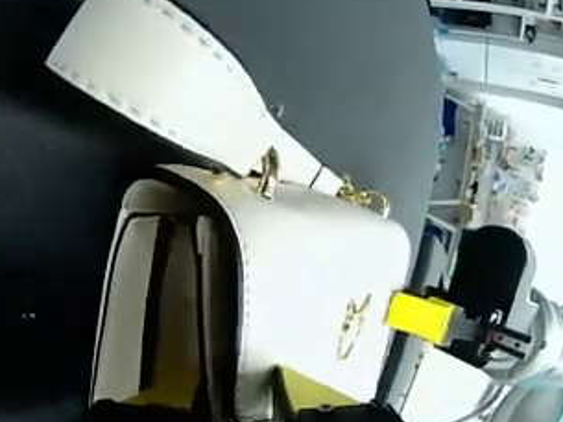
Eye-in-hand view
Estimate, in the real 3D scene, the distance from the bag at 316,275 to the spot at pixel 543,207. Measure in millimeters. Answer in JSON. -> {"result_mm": 5775}
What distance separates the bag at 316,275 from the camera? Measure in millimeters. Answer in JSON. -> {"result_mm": 130}
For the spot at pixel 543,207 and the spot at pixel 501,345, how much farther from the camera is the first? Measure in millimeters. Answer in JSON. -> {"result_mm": 4349}
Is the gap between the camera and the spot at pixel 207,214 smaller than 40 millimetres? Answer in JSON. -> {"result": false}
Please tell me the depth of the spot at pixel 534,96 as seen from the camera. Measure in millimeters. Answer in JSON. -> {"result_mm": 4241}
